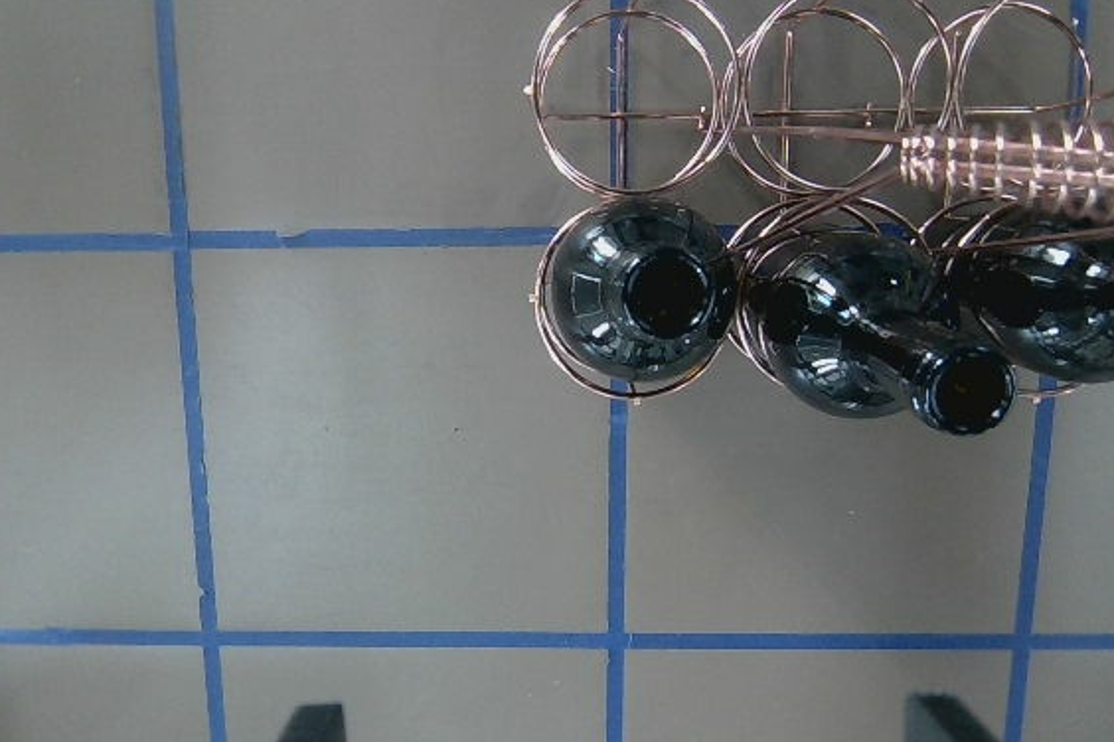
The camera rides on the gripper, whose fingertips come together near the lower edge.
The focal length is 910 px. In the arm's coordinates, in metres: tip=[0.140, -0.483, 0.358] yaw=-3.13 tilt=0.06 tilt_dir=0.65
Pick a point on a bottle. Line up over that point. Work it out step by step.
Bottle: at (848, 320)
Where the gripper would land: (602, 402)
Gap right in the image ~ 0.086 m
Gap up in the image ~ 0.058 m
Image right, in the arm's axes = (cos(yaw), sin(yaw)) = (cos(-3.13), sin(-3.13)) = (-1.000, -0.012)
Image up, in the arm's axes = (-sin(yaw), cos(yaw)) = (0.012, -1.000)
Move = gap right * image right + gap up * image up = 0.086 * (-1.000, -0.012) + 0.058 * (0.012, -1.000) = (-0.085, -0.059) m
Target = tip + move = (0.140, -0.483) + (-0.085, -0.059) = (0.055, -0.542) m
Length of the move = sqrt((-0.085)**2 + (-0.059)**2) = 0.103 m
Lined up to begin with (within 0.02 m)? 0.103 >= 0.02, so no
